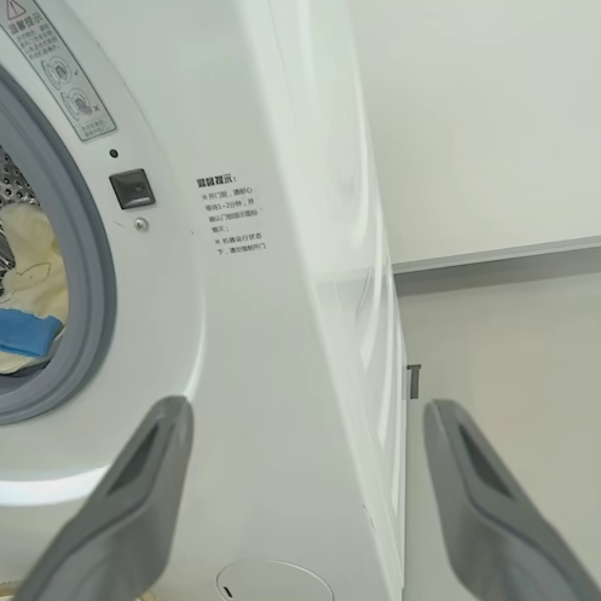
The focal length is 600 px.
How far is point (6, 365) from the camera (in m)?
0.464
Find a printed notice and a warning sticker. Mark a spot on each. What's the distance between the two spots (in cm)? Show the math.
Printed notice: at (229, 200), depth ≈ 30.2 cm
Warning sticker: at (13, 9), depth ≈ 27.9 cm
Gap across the image ≈ 13.1 cm
Depth gap = 30.2 - 27.9 = 2.3 cm
Straight-line distance = sqrt(gap across the image^2 + depth gap^2) = sqrt(13.1^2 + 2.3^2) = 13.3 cm
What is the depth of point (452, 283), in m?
1.012
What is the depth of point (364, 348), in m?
0.469
